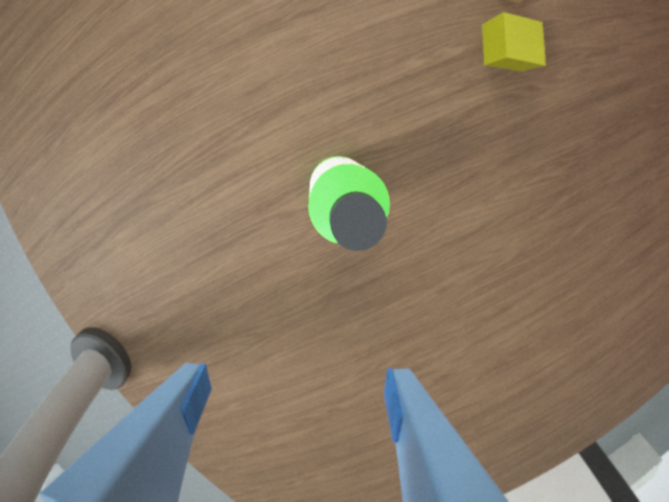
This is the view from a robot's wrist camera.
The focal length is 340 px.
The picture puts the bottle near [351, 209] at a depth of 174 mm.
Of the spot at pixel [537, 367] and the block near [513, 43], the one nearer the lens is the block near [513, 43].
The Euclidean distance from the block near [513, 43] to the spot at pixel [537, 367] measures 418 mm.
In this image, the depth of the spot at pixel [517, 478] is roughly 522 mm.
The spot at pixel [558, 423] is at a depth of 472 mm.
